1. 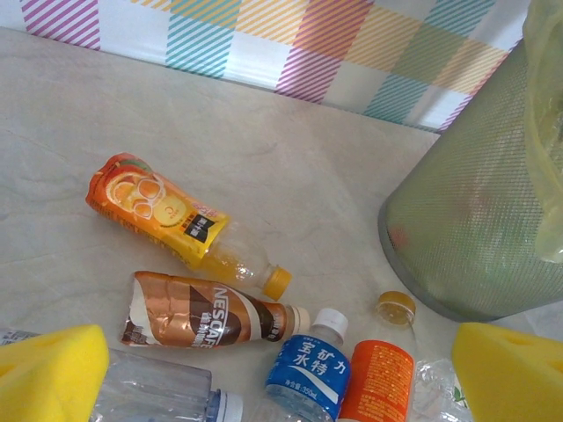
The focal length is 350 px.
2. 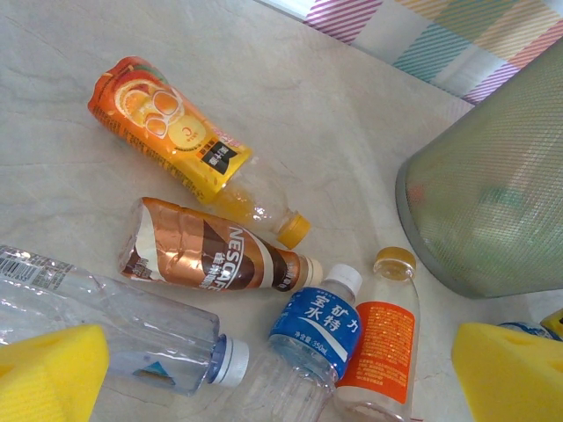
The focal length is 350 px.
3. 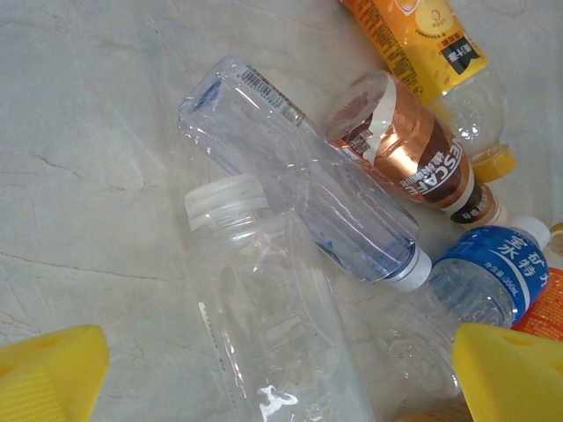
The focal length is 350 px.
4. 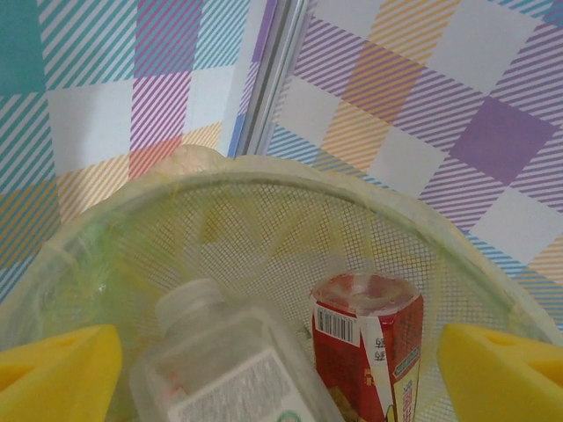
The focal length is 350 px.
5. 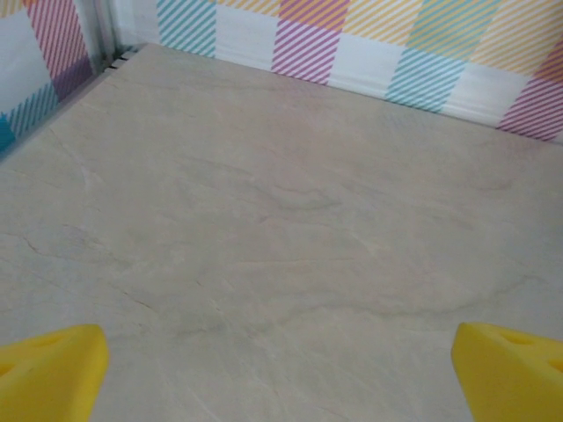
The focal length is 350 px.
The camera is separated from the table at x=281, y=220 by 33.2 cm.
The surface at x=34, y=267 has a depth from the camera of 26.4 cm.
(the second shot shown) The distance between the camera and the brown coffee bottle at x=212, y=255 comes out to 23.9 cm.
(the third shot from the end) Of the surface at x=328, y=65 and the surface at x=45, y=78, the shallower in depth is the surface at x=45, y=78.
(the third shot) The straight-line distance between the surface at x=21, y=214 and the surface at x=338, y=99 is 21.2 cm.
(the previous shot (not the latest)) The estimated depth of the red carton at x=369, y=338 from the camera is 20.4 cm.
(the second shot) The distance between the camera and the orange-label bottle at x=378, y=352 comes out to 26.9 cm.
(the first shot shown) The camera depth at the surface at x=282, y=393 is 26.5 cm.
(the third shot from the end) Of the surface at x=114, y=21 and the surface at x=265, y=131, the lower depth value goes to the surface at x=265, y=131.
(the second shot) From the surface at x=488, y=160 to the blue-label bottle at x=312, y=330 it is 23.7 cm.
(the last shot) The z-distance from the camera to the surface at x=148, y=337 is 24.3 cm.
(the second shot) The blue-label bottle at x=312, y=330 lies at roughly 24.7 cm from the camera.
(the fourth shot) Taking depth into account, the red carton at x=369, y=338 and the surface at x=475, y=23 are 41.0 cm apart.
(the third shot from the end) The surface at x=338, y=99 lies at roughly 25.1 cm from the camera.
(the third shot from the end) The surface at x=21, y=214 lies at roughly 18.1 cm from the camera.
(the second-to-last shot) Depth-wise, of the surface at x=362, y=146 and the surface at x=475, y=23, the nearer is the surface at x=475, y=23.
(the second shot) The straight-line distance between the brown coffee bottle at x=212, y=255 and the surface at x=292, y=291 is 8.9 cm.
